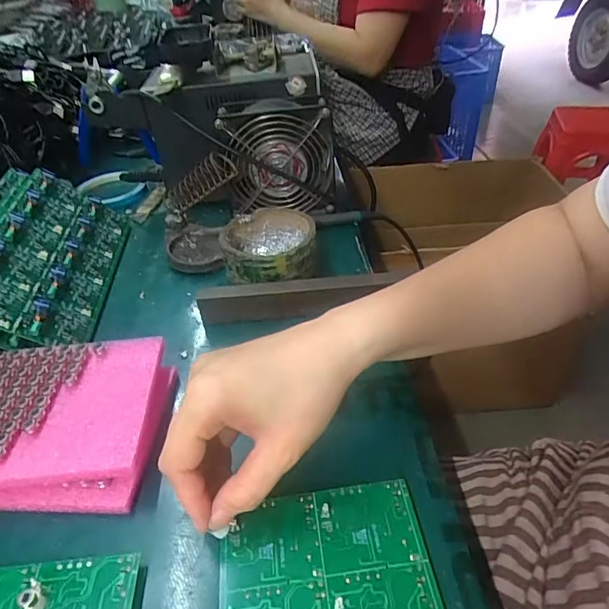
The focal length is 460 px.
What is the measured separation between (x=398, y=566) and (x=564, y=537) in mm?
162

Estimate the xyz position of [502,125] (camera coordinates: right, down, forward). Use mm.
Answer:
(1022, -926, 2396)

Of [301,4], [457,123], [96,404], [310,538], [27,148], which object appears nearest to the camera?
[310,538]

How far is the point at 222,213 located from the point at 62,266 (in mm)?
194

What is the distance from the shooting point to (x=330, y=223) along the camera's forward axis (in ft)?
1.706

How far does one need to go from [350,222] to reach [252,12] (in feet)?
2.221

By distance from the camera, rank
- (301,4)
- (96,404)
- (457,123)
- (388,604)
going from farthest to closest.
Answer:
1. (457,123)
2. (301,4)
3. (96,404)
4. (388,604)

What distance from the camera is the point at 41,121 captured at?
0.569 m

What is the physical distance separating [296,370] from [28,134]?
0.526 m

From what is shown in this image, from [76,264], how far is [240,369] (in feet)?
0.934

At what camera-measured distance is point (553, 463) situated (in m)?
0.408

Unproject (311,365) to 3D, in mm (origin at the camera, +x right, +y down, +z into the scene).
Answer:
(4, 32, 243)

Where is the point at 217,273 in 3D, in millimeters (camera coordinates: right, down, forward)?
(-87, -31, 464)

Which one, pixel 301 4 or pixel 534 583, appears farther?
pixel 301 4

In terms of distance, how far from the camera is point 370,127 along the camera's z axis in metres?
1.066

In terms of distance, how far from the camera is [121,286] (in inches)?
18.05

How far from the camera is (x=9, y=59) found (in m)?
0.564

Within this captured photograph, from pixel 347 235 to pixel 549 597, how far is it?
0.369 m

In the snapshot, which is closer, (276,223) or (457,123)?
(276,223)

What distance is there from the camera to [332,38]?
97.4 cm

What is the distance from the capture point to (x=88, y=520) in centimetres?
28.0

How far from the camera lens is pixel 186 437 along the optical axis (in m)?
0.230

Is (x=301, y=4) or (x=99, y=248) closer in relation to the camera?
(x=99, y=248)
